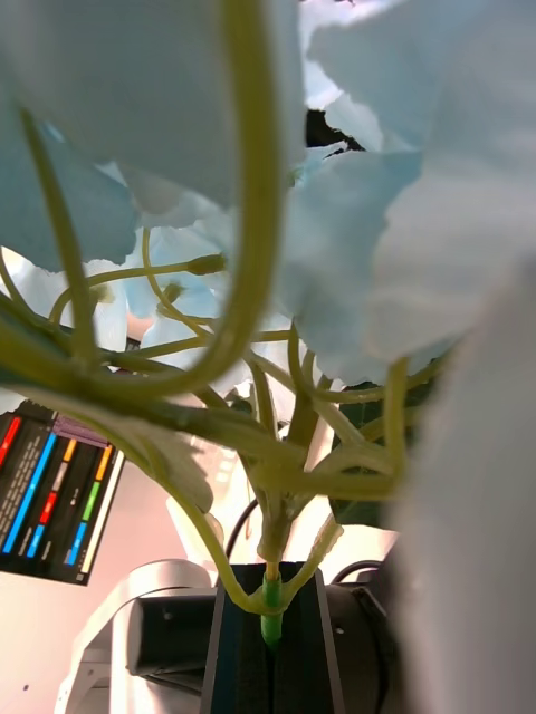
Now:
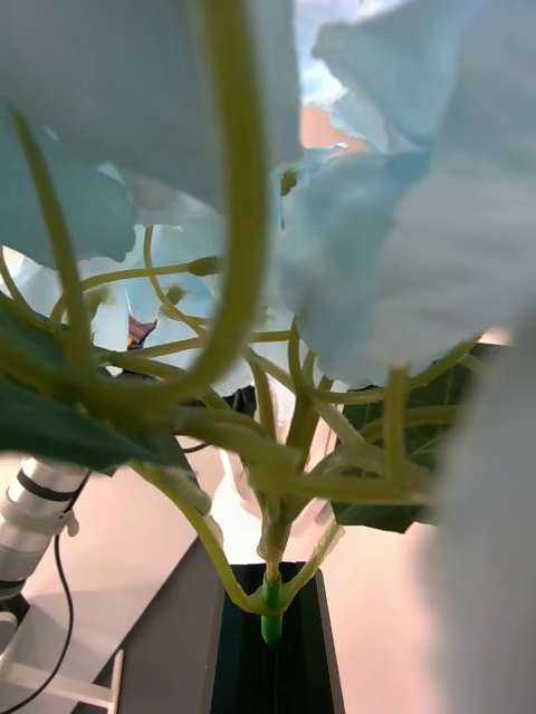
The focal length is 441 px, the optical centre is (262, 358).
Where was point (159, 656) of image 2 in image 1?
out of view
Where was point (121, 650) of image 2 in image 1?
out of view
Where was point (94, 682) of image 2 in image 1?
out of view
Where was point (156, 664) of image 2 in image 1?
out of view
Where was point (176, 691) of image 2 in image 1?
out of view
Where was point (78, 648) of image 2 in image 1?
out of view
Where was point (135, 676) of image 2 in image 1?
out of view
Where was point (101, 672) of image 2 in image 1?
out of view
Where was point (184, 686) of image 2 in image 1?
out of view
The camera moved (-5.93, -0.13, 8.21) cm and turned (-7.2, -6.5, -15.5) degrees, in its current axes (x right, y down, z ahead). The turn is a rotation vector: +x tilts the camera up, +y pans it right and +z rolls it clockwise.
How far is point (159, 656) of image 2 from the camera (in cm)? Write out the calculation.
In image 1: out of view, so can't triangulate
Estimated depth ≈ 239.4 cm
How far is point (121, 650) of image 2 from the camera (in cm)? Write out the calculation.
In image 1: out of view, so can't triangulate
Estimated depth ≈ 283.0 cm
